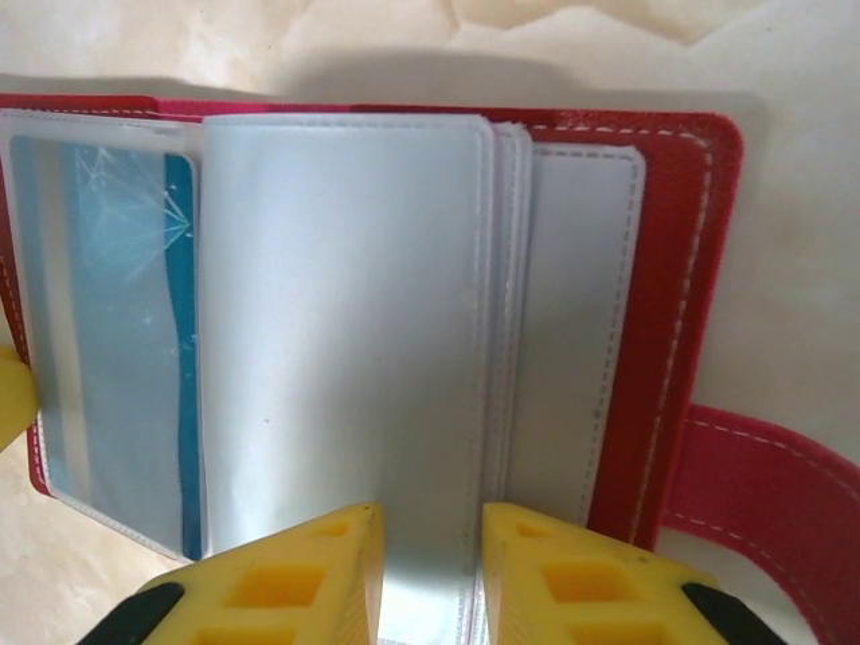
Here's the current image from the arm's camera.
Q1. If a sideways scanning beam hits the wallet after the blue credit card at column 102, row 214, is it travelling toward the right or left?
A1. Right.

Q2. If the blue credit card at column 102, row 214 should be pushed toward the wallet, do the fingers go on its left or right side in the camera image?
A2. Left.

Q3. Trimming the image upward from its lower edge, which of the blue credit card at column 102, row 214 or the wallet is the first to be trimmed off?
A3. The wallet.

